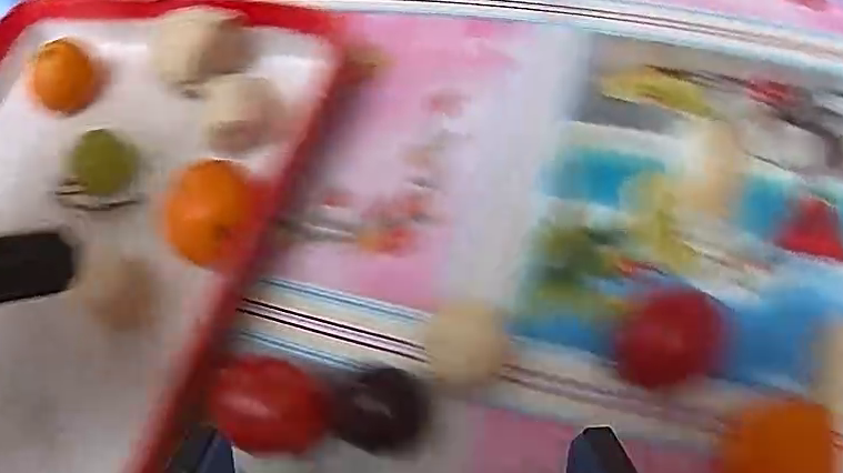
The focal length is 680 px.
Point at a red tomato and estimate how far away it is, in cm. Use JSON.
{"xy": [263, 402], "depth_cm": 18.3}
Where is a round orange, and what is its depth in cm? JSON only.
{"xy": [66, 77], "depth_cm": 27.1}
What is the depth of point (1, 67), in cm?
30.7
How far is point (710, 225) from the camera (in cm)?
20.3
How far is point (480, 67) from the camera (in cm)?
25.5
